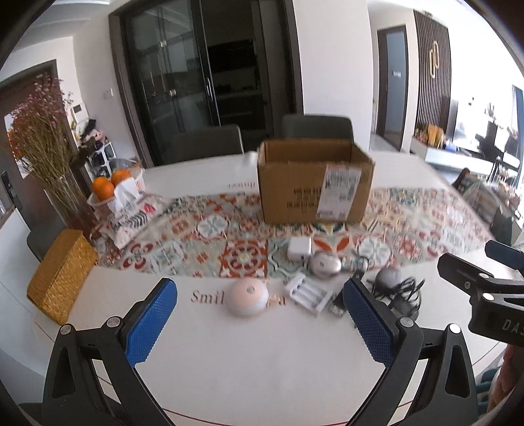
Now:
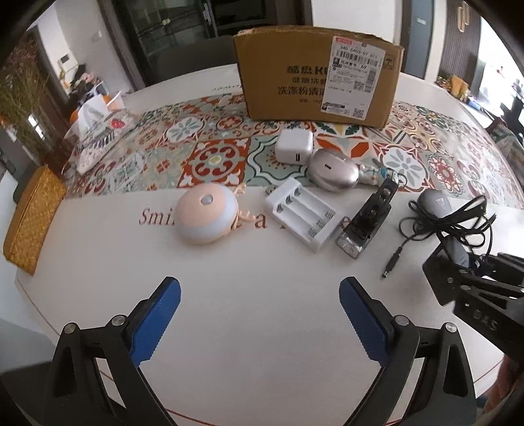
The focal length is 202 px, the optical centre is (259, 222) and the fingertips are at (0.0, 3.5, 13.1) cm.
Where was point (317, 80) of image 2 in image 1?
[314, 197]
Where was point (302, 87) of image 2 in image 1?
[303, 202]
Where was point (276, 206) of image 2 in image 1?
[291, 291]
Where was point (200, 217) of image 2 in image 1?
[248, 301]
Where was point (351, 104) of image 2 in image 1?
[337, 209]
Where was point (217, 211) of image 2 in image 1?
[258, 297]
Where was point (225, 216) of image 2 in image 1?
[262, 299]
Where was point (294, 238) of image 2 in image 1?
[303, 309]
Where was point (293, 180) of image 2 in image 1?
[300, 273]
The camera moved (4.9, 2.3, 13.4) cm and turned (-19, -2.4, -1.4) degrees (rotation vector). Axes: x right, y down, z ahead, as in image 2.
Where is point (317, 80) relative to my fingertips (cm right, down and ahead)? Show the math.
Match in image 1: (314, 197)
Lens distortion: too large to triangulate
Estimated depth ≈ 21.6 cm
Right of the camera ≈ 7.9 cm
Down from the camera ≈ -19.4 cm
Offset = (right, down, depth) - fingertips = (7.9, -19.4, 21.6) - (0.0, 3.5, 13.1) = (7.9, -22.9, 8.5) cm
Between the fingers? no
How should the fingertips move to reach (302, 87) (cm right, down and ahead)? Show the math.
Match in image 1: (303, 202)
Lens distortion: too large to triangulate
Estimated depth ≈ 23.1 cm
Right of the camera ≈ 5.9 cm
Down from the camera ≈ -19.0 cm
Offset = (right, down, depth) - fingertips = (5.9, -19.0, 23.1) - (0.0, 3.5, 13.1) = (5.9, -22.5, 10.0) cm
Between the fingers? no
